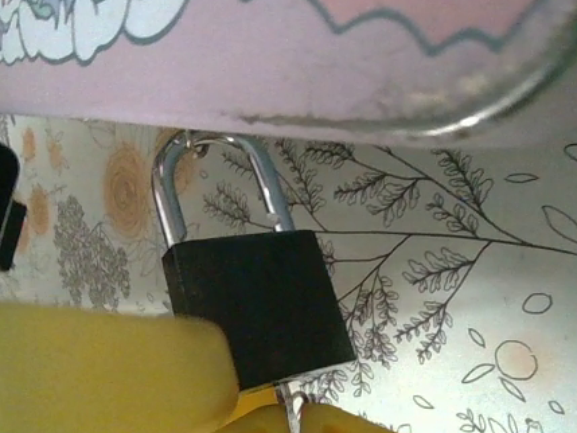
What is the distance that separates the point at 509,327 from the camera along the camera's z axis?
0.371ft

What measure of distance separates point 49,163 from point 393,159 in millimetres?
223

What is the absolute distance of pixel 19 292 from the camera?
34.3cm

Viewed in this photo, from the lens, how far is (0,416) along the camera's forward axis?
0.066 m

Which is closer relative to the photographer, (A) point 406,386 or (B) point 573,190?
(B) point 573,190

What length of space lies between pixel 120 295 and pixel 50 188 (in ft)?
0.294

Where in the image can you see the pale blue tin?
[393,43]

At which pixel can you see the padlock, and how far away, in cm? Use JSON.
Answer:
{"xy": [250, 313], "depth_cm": 9.1}

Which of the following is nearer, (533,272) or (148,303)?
(533,272)

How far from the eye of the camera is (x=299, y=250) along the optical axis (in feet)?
0.322

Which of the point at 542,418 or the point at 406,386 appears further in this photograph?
the point at 406,386

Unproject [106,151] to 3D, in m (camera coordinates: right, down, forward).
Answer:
(-0.082, -0.030, 0.239)

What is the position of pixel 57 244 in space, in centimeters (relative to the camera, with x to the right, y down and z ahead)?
(-12.8, 1.5, 29.0)

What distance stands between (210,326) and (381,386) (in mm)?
70

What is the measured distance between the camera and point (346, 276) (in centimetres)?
14.4

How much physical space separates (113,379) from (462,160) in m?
0.086

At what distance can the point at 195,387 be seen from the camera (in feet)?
0.259

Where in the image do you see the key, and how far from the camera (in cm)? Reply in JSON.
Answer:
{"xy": [291, 417], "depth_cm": 8.2}

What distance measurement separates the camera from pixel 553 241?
10.5cm

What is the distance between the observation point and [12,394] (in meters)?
0.068
